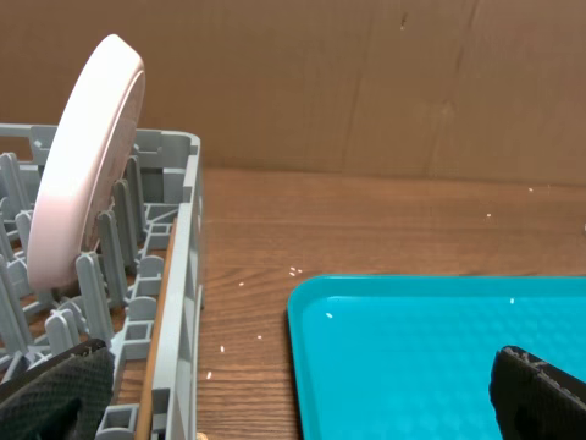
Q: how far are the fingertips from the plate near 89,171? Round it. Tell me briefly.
The gap between the jaw tips and the plate near 89,171 is about 19 cm.
